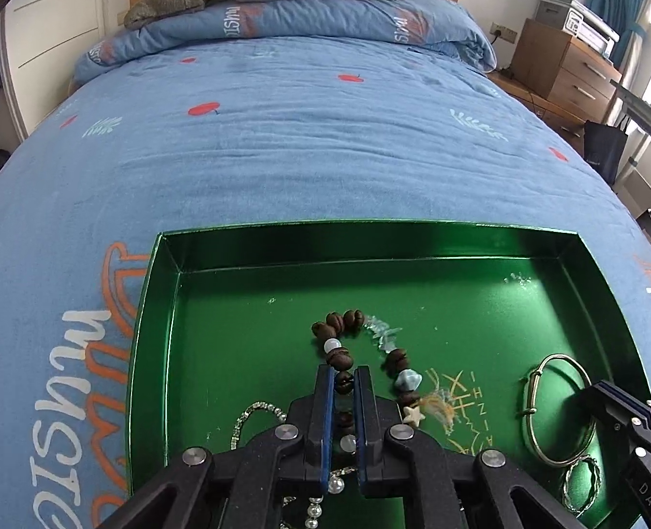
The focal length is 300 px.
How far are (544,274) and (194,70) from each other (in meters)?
0.673

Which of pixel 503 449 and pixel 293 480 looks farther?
pixel 503 449

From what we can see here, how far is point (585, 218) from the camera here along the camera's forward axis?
26.2 cm

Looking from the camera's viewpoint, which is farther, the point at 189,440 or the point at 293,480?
the point at 189,440

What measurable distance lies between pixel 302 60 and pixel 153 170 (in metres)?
0.442

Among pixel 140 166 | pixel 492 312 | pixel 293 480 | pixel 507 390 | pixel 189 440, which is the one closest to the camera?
pixel 293 480

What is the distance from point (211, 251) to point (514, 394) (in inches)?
7.36

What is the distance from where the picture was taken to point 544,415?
0.121m

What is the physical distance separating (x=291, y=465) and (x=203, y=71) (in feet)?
2.091

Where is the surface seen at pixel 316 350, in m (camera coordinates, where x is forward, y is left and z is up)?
(0.142, 0.005, -0.042)

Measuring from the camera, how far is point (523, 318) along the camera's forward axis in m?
0.162

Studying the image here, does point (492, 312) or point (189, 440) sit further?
point (492, 312)

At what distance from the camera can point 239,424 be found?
11.6 cm

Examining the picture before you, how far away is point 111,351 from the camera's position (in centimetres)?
13.2

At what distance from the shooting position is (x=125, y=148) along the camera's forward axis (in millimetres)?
269

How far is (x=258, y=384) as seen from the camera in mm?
130

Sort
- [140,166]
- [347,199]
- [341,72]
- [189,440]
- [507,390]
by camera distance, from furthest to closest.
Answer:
[341,72], [140,166], [347,199], [507,390], [189,440]

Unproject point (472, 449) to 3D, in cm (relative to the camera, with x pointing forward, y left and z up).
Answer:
(11.2, -7.2, -8.9)

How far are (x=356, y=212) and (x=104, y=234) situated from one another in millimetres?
197

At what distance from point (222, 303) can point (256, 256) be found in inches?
1.25

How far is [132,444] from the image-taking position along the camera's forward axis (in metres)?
0.080

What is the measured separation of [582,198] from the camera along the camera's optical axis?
0.295m

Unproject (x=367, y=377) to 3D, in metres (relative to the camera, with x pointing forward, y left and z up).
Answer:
(0.106, -0.016, -0.043)
